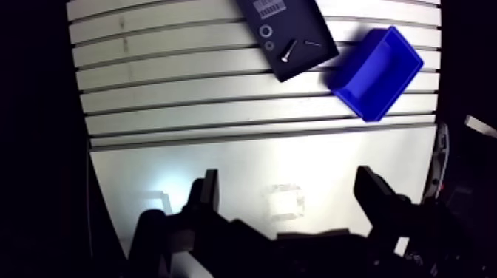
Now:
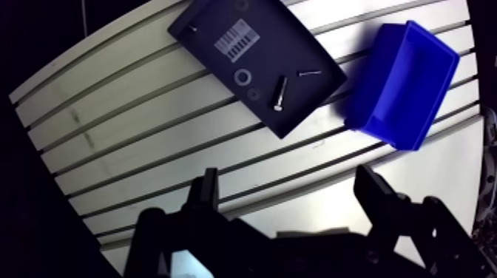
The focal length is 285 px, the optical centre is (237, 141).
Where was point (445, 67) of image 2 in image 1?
[410, 69]
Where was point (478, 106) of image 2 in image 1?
[434, 116]
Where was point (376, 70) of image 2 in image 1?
[361, 54]
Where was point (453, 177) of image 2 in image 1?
[404, 167]
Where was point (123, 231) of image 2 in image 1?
[119, 136]
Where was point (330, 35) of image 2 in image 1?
[334, 24]
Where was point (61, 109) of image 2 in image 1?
[111, 14]
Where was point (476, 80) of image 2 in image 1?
[436, 95]
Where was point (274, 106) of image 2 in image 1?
[281, 57]
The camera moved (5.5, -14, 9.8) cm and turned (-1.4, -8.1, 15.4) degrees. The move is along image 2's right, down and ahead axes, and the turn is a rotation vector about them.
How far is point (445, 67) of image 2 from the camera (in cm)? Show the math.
Match in image 1: (410, 69)
Lens distortion: too large to triangulate
Depth ~ 30.7 cm
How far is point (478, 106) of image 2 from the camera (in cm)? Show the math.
Match in image 1: (434, 116)
Lens distortion: too large to triangulate
Depth ~ 38.7 cm
